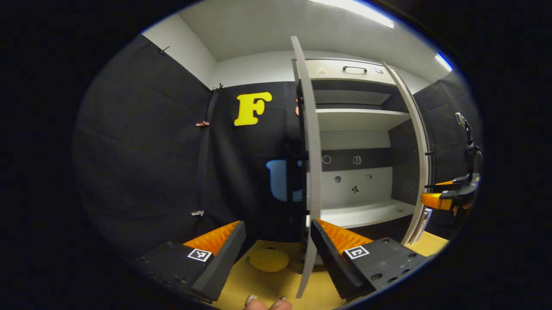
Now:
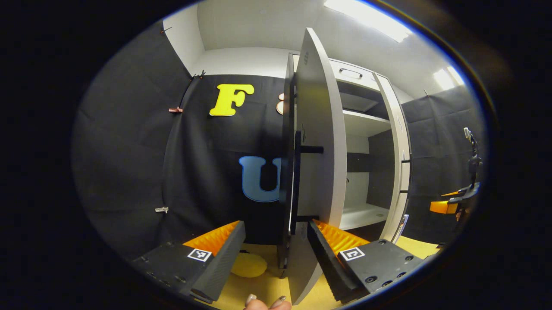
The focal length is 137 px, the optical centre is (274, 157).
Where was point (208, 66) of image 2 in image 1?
[224, 78]
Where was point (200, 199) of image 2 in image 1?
[233, 202]
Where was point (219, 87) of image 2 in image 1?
[238, 98]
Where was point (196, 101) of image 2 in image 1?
[220, 114]
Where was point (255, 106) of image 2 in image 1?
[275, 112]
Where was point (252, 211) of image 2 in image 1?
[279, 211]
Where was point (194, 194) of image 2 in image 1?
[227, 198]
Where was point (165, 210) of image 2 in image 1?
[201, 213]
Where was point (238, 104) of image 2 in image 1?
[259, 112]
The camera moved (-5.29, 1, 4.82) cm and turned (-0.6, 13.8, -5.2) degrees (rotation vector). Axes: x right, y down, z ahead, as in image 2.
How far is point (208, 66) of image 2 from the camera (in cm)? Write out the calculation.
In image 1: (224, 78)
Lens distortion: too large to triangulate
Depth by eye ≈ 91.3 cm
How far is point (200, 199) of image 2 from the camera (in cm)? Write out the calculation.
In image 1: (233, 202)
Lens distortion: too large to triangulate
Depth by eye ≈ 73.9 cm
